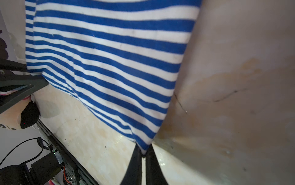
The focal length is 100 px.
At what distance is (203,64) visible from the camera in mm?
62

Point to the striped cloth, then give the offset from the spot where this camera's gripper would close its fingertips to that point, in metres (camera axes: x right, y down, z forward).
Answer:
[103,64], offset (-0.032, -0.069, -0.009)

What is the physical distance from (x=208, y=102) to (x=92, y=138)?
0.19m

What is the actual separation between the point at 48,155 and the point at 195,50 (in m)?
0.44

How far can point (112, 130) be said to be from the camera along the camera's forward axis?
13.8 cm

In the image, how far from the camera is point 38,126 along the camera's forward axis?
1.543 ft

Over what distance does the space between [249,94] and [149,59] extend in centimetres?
5.7

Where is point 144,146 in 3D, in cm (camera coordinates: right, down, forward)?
(0.1, 4.4, 8.4)

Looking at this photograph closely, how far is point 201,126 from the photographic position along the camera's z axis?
0.07 m

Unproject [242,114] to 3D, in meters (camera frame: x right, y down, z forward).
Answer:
(0.056, 0.014, 0.058)

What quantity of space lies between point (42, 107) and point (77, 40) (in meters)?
0.40

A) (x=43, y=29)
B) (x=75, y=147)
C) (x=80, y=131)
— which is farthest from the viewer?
(x=75, y=147)

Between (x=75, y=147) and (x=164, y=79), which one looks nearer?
(x=164, y=79)

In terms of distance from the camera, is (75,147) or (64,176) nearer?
(75,147)

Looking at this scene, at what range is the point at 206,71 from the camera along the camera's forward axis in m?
0.06

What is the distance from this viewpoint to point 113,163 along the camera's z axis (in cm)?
16.1

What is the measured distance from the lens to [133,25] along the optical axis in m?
0.06

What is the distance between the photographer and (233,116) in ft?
0.20
